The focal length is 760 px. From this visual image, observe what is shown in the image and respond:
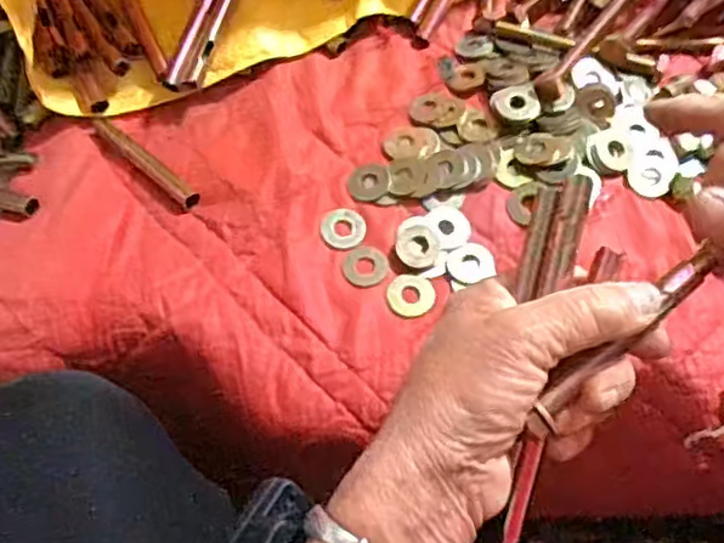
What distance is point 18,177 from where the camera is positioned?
1.488 ft

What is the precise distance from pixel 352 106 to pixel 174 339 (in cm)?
17.8

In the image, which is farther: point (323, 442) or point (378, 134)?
point (378, 134)

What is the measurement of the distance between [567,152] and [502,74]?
0.067 m

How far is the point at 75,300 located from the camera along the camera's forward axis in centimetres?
39.5

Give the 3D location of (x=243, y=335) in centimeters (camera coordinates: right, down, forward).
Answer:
(-6.0, 3.3, 38.6)

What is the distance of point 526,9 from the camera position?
1.588ft

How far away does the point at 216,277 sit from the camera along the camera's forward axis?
40.6 centimetres

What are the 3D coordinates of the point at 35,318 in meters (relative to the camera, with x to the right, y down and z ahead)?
(-0.170, 0.025, 0.398)

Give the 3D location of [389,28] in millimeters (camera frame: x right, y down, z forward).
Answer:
(17, -155, 484)

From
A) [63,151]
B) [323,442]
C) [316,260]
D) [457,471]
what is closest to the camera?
[457,471]

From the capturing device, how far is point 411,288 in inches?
15.84

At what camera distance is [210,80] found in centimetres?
46.1

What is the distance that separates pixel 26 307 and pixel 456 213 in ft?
0.769

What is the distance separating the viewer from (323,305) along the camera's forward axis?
39.6 centimetres

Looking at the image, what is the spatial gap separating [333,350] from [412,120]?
152 millimetres

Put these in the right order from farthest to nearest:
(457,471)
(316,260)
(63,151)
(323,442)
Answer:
(63,151) → (316,260) → (323,442) → (457,471)

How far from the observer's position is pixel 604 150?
1.400 feet

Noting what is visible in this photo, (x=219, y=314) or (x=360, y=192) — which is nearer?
(x=219, y=314)

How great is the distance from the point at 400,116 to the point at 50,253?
0.214 metres

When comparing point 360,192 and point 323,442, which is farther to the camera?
point 360,192

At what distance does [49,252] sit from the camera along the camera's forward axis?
0.417 m

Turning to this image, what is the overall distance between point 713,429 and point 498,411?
16.1 cm
